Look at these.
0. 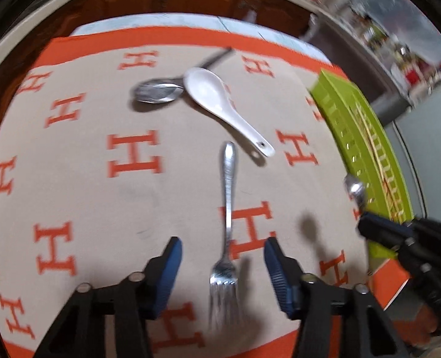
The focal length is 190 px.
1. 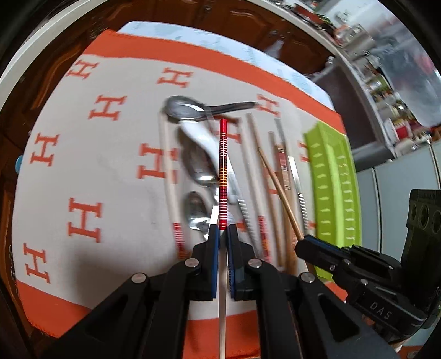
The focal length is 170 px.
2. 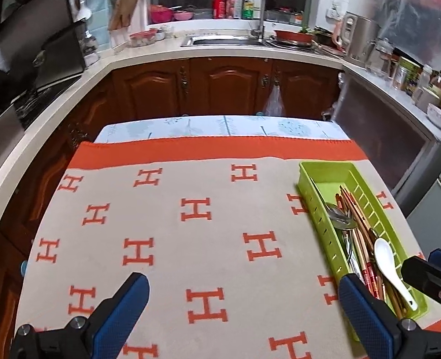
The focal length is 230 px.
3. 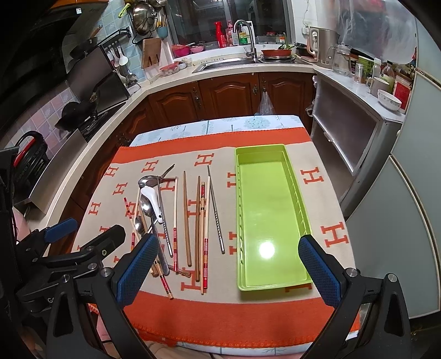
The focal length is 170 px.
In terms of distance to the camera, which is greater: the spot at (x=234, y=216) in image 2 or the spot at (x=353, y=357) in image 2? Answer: The spot at (x=234, y=216) in image 2
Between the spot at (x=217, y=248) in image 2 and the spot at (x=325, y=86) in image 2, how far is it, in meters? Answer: 1.049 m
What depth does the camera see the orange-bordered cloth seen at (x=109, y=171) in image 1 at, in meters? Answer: 0.166 m
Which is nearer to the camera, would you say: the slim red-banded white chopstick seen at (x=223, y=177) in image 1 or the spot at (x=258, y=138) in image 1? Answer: The slim red-banded white chopstick seen at (x=223, y=177) in image 1
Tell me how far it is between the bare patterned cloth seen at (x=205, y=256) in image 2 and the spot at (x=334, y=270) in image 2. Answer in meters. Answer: 0.176 m
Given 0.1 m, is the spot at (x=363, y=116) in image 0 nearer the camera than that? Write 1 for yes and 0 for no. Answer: 0
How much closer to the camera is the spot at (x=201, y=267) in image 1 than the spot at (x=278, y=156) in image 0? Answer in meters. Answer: 0.114 m
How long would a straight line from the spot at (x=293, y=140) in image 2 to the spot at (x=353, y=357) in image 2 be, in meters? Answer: 0.438 m
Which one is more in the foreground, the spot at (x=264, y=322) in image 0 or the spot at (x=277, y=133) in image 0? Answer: The spot at (x=264, y=322) in image 0
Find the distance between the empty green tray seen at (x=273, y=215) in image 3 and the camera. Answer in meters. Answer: 0.311 m
